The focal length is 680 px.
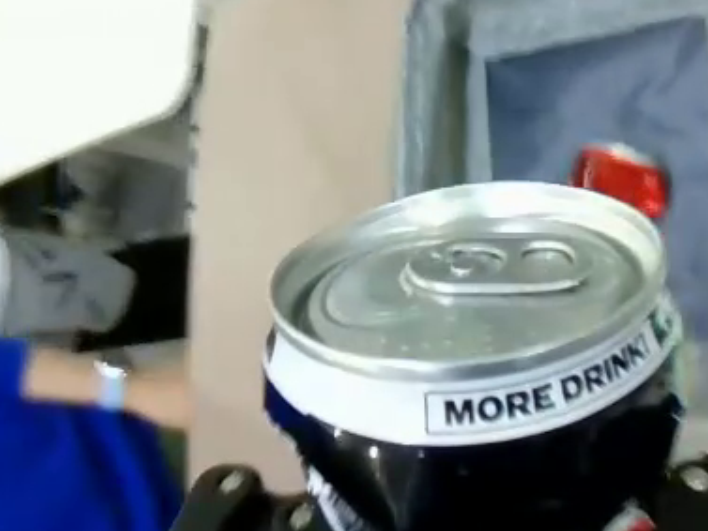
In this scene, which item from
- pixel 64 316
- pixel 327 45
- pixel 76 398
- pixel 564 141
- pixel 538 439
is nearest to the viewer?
pixel 538 439

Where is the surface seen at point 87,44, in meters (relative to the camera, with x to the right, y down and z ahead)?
(-0.381, -0.307, 0.878)

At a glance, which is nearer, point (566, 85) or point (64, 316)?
point (566, 85)

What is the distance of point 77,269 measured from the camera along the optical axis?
1.39m

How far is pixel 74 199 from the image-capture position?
2216mm

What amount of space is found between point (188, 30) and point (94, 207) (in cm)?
160.0

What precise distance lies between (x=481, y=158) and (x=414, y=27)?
102 millimetres

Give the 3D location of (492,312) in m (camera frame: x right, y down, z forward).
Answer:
(0.020, 0.007, 0.098)

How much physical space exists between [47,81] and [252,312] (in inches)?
23.95

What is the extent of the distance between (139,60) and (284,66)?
0.892ft

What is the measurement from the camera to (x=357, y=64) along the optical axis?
557 mm

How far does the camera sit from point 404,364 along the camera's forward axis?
9.2 cm

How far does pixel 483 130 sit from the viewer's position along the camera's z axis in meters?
0.47

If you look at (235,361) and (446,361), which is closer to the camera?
(446,361)

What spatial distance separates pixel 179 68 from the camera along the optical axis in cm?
73.4

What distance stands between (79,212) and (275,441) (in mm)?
1891

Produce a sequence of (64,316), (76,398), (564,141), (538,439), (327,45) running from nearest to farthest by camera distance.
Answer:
1. (538,439)
2. (564,141)
3. (327,45)
4. (76,398)
5. (64,316)

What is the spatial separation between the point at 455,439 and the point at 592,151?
1.186 ft

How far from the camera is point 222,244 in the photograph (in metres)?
0.63

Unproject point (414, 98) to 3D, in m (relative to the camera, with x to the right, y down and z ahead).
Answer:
(0.039, -0.108, 0.432)

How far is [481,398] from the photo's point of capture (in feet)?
0.29

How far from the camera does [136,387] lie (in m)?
0.70

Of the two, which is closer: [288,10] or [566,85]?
[566,85]
